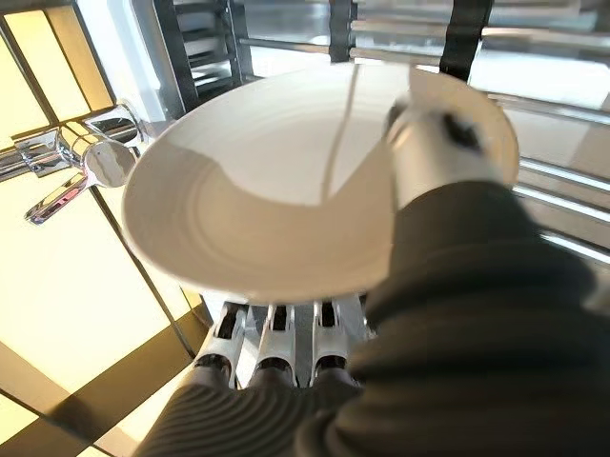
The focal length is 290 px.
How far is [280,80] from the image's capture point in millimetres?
186

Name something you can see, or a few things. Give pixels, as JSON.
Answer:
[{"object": "chrome tap", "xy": [87, 157]}, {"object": "white plate", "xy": [256, 189]}]

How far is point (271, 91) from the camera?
0.19 m

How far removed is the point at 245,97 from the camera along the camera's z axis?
0.18 m
